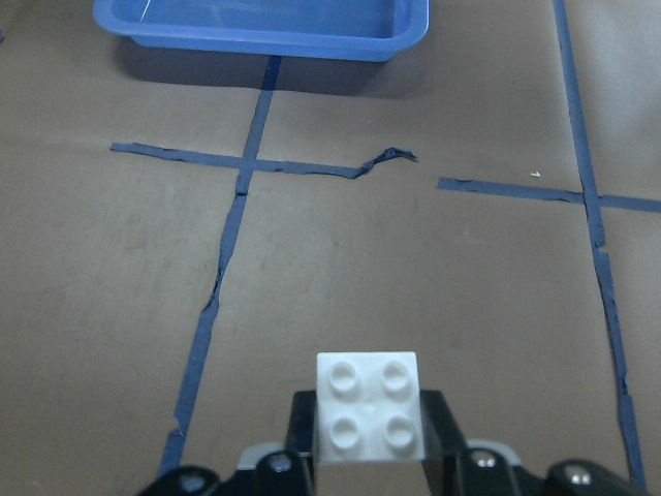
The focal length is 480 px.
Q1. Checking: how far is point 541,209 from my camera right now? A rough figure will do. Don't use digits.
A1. Thirty-two centimetres.

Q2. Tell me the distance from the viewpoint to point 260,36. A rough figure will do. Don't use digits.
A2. Thirty-six centimetres.

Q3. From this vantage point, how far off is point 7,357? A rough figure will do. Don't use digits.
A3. Twenty-seven centimetres.

